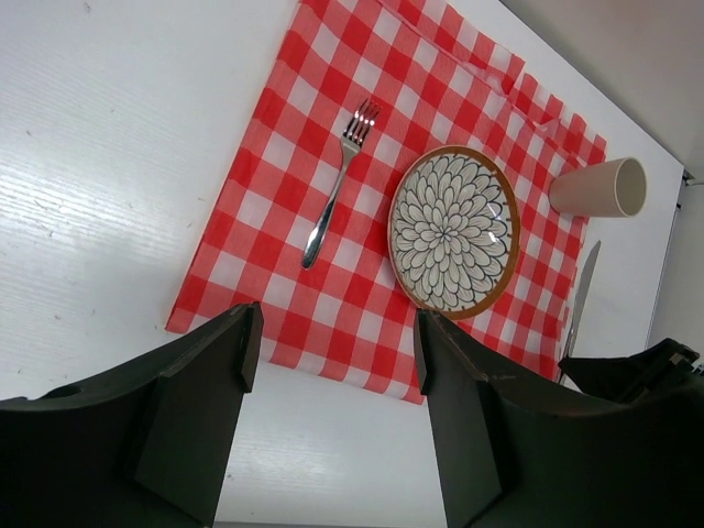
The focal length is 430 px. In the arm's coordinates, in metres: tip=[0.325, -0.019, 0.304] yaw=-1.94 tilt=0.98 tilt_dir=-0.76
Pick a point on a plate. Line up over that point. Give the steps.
Plate: at (453, 219)
Spot straight below the gripper: (194, 283)
Error right in the picture ≈ 0.308 m
Error up in the picture ≈ 0.077 m
Picture right, in the arm's axes = (cos(yaw), sin(yaw)) = (cos(-1.94), sin(-1.94)) = (-0.361, -0.933)
Picture up, in the arm's axes = (-sin(yaw), cos(yaw)) = (0.933, -0.361)
Move = error right × picture right + error up × picture up = 0.308 × (-0.361, -0.933) + 0.077 × (0.933, -0.361) = (-0.039, -0.315) m
New position = tip + move = (0.325, -0.019) + (-0.039, -0.315) = (0.286, -0.334) m
Distance to move = √((-0.039)² + (-0.315)²) = 0.317 m
Lined up before the move (within 0.02 m)? 0.317 ≥ 0.02, so no
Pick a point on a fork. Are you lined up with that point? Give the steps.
Fork: at (353, 138)
Spot straight below the gripper: (194, 283)
Error right in the picture ≈ 0.164 m
Error up in the picture ≈ 0.158 m
Picture right, in the arm's axes = (cos(yaw), sin(yaw)) = (cos(-1.94), sin(-1.94)) = (-0.361, -0.933)
Picture up, in the arm's axes = (-sin(yaw), cos(yaw)) = (0.933, -0.361)
Move = error right × picture right + error up × picture up = 0.164 × (-0.361, -0.933) + 0.158 × (0.933, -0.361) = (0.088, -0.210) m
New position = tip + move = (0.325, -0.019) + (0.088, -0.210) = (0.413, -0.229) m
Distance to move = √(0.088² + (-0.210)²) = 0.228 m
Lined up (within 0.02 m)? 0.228 ≥ 0.02, so no
